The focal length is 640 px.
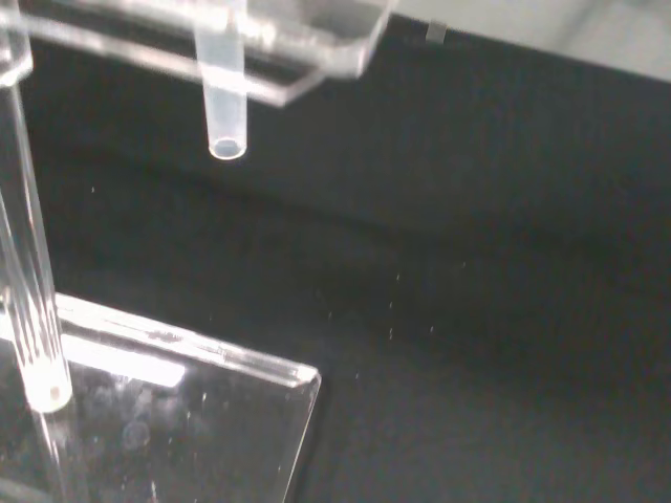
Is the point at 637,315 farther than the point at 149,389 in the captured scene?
Yes

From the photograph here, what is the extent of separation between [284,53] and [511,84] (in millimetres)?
498

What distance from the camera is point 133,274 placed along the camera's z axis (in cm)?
31.8

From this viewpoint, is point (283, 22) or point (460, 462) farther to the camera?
point (460, 462)

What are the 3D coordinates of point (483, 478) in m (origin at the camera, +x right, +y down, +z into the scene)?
(0.060, 0.093, 0.267)

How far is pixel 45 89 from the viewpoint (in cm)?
43.1

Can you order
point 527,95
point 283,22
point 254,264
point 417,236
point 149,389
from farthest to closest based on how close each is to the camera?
point 527,95 → point 417,236 → point 254,264 → point 149,389 → point 283,22

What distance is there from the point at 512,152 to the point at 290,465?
0.307m

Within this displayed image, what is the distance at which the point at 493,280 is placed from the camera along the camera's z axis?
0.360 metres

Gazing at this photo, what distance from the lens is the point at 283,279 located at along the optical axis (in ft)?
1.092

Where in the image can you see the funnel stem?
(221, 104)

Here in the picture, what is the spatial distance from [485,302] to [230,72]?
265mm

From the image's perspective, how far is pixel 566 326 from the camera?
0.343m

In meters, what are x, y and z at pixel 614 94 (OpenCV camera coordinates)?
(0.248, -0.142, 0.579)

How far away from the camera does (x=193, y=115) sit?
43.7 centimetres

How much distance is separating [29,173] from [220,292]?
0.144 meters

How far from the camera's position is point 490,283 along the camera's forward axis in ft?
1.176

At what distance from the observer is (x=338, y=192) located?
0.399 m
